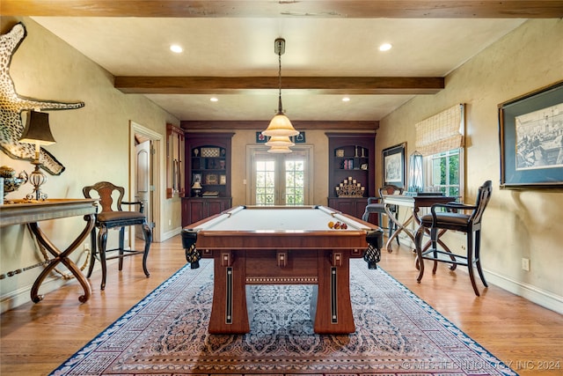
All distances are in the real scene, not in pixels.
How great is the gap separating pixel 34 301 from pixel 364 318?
9.66ft

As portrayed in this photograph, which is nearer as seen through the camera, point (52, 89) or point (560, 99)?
point (560, 99)

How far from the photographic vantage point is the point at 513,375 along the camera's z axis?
1.52 metres

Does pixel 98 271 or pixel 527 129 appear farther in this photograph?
pixel 98 271

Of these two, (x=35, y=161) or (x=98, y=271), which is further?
(x=98, y=271)

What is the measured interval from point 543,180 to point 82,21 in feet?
14.7

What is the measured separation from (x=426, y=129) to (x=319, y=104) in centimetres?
193

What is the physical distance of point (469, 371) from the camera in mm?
1572

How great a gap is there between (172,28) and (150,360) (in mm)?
2815

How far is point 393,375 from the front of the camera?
154 cm

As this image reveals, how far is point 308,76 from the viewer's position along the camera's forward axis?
382 centimetres

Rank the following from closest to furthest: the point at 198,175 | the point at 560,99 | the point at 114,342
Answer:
the point at 114,342
the point at 560,99
the point at 198,175

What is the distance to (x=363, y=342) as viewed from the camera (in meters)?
1.86

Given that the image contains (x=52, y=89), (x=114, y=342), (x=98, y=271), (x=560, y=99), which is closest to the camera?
(x=114, y=342)

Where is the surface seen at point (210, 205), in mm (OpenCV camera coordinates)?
(-1694, 421, 6508)

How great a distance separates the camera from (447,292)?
2.72m

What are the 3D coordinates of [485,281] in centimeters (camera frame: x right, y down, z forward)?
(209, 95, 279)

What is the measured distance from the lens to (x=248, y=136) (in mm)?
6680

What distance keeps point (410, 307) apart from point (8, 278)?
138 inches

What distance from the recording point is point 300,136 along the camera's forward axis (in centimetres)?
665

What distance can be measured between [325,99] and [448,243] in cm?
306

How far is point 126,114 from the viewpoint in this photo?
163 inches

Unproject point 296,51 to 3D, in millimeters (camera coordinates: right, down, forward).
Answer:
(166, -1556, 3104)
